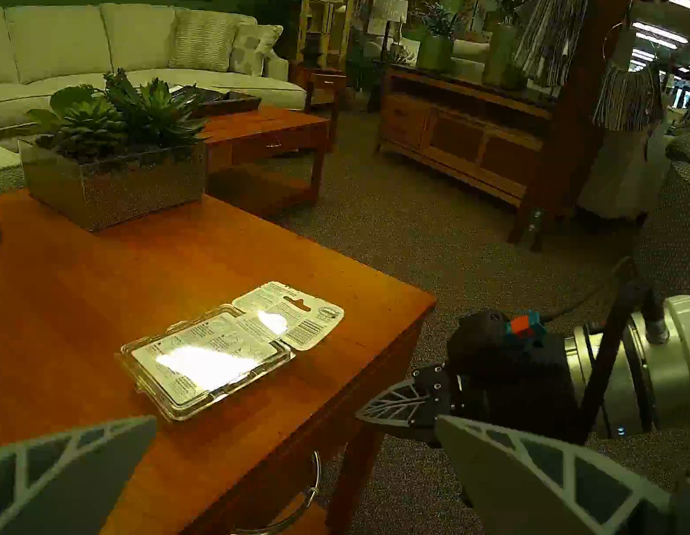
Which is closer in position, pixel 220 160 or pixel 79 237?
pixel 79 237

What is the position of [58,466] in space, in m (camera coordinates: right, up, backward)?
(-0.052, -0.036, -0.066)

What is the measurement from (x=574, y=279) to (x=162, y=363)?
221.1 cm

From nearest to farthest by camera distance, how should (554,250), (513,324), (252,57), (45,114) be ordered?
(513,324) < (45,114) < (554,250) < (252,57)

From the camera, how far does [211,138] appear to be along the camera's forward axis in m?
1.590

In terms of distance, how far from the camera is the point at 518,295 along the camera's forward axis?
185.2 cm

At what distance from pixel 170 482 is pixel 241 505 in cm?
5.8

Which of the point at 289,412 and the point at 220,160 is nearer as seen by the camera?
the point at 289,412

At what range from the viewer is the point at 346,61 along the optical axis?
4.466m

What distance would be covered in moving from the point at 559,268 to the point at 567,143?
61.1 cm

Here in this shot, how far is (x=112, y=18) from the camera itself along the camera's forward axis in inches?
102.79

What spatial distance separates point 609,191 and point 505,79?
92.8 cm

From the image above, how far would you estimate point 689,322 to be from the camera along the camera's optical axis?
22.2cm

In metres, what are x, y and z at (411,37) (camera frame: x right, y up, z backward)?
(0.833, 2.785, -5.186)

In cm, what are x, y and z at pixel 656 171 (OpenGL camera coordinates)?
(202.7, 64.2, -269.5)

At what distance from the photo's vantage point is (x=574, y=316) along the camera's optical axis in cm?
177.9

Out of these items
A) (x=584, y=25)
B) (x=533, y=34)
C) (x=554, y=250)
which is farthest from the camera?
(x=554, y=250)

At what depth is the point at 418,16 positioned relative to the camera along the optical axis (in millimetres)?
5583

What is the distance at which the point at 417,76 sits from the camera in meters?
3.034

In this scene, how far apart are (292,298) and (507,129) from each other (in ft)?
8.470

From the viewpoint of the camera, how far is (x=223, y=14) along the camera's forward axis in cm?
304.4

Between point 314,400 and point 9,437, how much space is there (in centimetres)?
22.7

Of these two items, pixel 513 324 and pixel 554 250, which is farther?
pixel 554 250
